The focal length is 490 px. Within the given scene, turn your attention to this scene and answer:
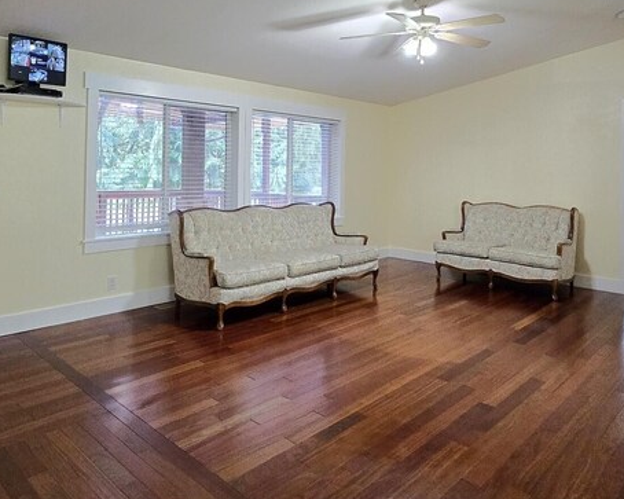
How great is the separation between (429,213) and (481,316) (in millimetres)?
2900

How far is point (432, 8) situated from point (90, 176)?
328 centimetres

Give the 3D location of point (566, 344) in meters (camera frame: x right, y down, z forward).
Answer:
(1.96, 0.72, 3.86)

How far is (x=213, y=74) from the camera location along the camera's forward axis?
4.96 metres

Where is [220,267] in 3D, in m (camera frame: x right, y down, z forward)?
(-0.80, 0.15, 4.23)

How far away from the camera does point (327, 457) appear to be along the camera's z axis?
225 centimetres

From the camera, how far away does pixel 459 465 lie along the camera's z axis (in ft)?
7.23

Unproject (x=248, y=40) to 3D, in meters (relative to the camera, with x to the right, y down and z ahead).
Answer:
(-0.57, -1.88, 4.24)

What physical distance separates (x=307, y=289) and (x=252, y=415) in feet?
7.50

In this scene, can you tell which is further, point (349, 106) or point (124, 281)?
point (349, 106)

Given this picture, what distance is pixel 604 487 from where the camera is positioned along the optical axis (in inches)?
81.5

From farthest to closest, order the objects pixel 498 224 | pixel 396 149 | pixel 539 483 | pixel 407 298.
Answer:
pixel 396 149, pixel 498 224, pixel 407 298, pixel 539 483

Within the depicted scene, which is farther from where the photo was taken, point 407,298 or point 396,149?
point 396,149

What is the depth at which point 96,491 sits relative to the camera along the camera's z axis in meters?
1.95

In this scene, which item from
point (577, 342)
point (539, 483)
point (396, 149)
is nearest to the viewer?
point (539, 483)

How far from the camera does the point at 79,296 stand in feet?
13.9

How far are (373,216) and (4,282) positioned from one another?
4.98 meters

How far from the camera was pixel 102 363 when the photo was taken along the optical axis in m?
3.27

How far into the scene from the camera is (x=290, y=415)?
8.63 feet

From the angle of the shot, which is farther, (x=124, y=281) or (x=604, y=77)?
(x=604, y=77)

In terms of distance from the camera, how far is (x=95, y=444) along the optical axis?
7.52ft

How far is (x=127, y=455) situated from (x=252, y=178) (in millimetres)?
3783

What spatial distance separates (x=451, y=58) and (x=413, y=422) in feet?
14.2
